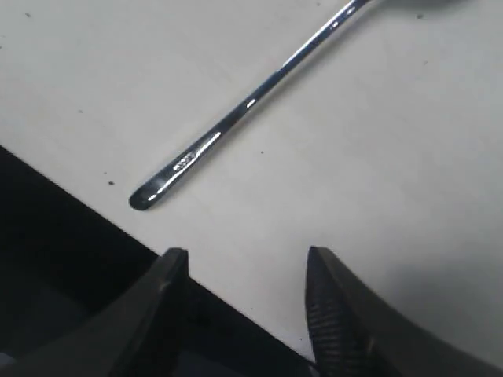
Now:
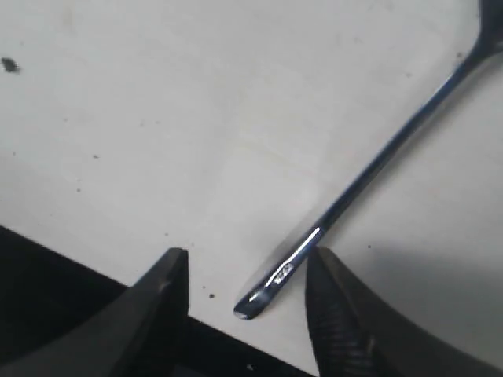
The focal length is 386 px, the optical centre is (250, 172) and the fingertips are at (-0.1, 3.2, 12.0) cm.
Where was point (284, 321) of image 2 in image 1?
[176, 217]
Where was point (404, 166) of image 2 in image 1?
[301, 83]
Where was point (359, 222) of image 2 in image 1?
[257, 129]
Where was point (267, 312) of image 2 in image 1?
[161, 205]
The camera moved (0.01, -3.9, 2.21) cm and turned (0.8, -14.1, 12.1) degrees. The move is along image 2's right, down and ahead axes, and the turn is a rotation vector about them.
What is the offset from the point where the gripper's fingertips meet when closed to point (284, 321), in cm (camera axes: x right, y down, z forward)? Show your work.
Same point in image 1: (176, 217)
Lens distortion: small
With the camera's turn undone = (176, 217) rotated by (-0.8, 14.1, -12.1) degrees = (283, 226)
Parallax in y = 226 - 321 = -95 px
Pixels from centre = 226 - 172 = 54 px
Depth = (focal length * move down - pixels from centre * move ahead) / parallax = (386 * (-3.9) - 54 * 2.21) / (-95) = (-1505.4 - 119.34) / (-95) = -1624.74 / (-95) = 17.1 cm
Right of the camera = (x - centre x) * depth / focal length = (284 - 250) * 17.1 / 386 = 1.5 cm
Down from the camera = (y - centre y) * depth / focal length = (321 - 172) * 17.1 / 386 = 6.6 cm
From the fingertips = (right, down, depth) - fingertips = (1.5, 6.6, 17.1) - (-0.1, 3.2, 12.0) = (1.6, 3.4, 5.1) cm
Between the fingers? no
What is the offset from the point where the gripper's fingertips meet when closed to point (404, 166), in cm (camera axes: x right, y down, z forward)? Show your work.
Same point in image 1: (301, 83)
Lens distortion: small
With the camera's turn undone = (301, 83) rotated by (-0.8, 14.1, -12.1) degrees = (381, 64)
Parallax in y = 64 - 166 = -102 px
Pixels from centre = 64 - 172 = -108 px
Depth = (focal length * move down - pixels from centre * move ahead) / parallax = (386 * (-3.9) - (-108) * 2.21) / (-102) = (-1505.4 - (-238.68)) / (-102) = -1266.72 / (-102) = 12.4 cm
Right of the camera = (x - centre x) * depth / focal length = (404 - 250) * 12.4 / 386 = 4.9 cm
Down from the camera = (y - centre y) * depth / focal length = (166 - 172) * 12.4 / 386 = -0.2 cm
From the fingertips = (right, down, depth) - fingertips = (4.9, -0.2, 12.4) - (-0.1, 3.2, 12.0) = (5.0, -3.4, 0.4) cm
Between the fingers? no
